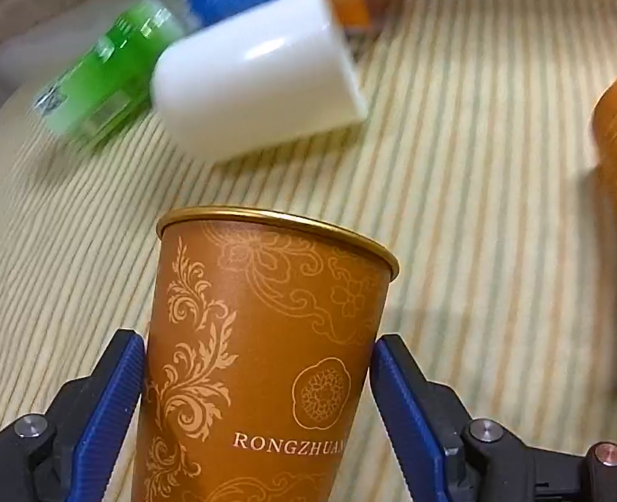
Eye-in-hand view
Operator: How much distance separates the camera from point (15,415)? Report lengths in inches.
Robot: 8.8 inches.
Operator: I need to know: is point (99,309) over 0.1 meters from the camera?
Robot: yes
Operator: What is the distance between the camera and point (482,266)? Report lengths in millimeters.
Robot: The camera is 185 millimeters from point (482,266).
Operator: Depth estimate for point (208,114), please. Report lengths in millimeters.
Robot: Approximately 207 millimeters.
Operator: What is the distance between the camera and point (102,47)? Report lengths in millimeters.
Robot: Somewhere near 268 millimeters.
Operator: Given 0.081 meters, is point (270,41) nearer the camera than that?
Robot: no
